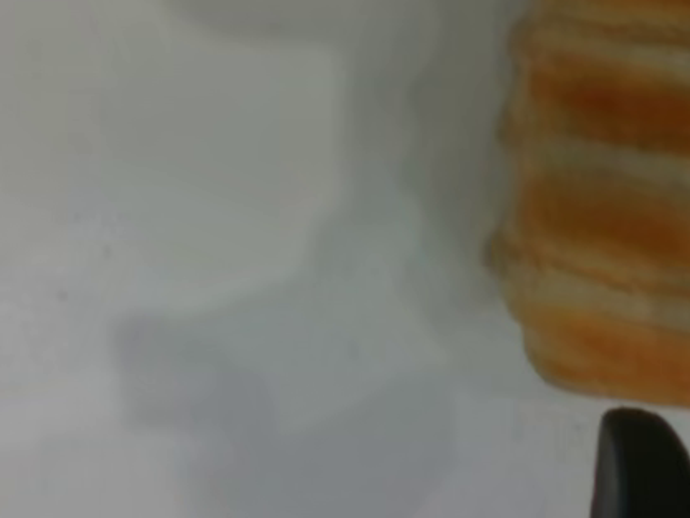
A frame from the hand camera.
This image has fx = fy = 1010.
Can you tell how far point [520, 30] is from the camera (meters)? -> about 0.179 m
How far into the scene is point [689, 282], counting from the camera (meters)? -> about 0.160 m
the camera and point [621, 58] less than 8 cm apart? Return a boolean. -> false
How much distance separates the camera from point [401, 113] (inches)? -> about 7.8 in
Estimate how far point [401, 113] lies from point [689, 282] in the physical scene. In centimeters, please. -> about 6.7 cm
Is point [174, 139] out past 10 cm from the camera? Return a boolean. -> true
